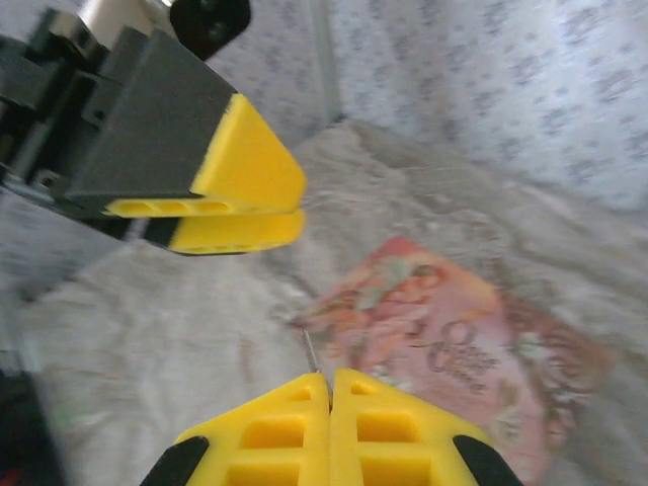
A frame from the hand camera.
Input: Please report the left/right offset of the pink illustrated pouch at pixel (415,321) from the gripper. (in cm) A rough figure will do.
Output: right: 9
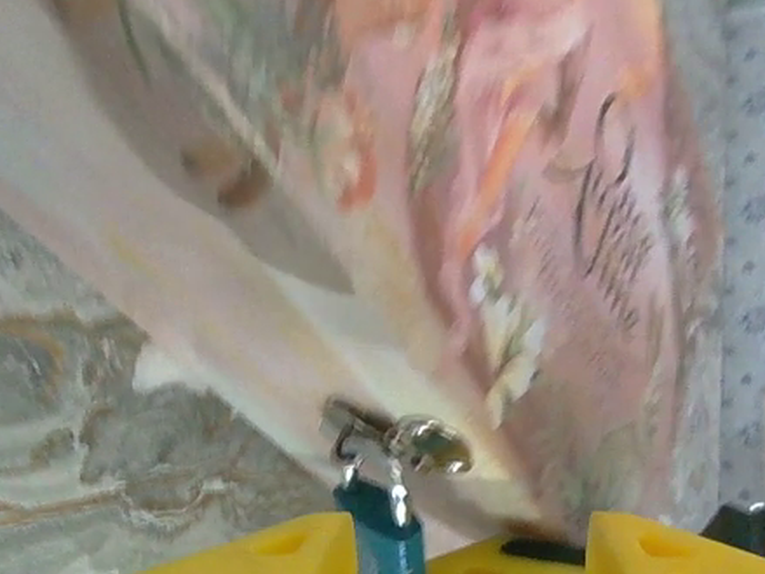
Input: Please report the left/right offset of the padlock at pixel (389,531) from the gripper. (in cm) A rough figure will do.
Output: left: 2
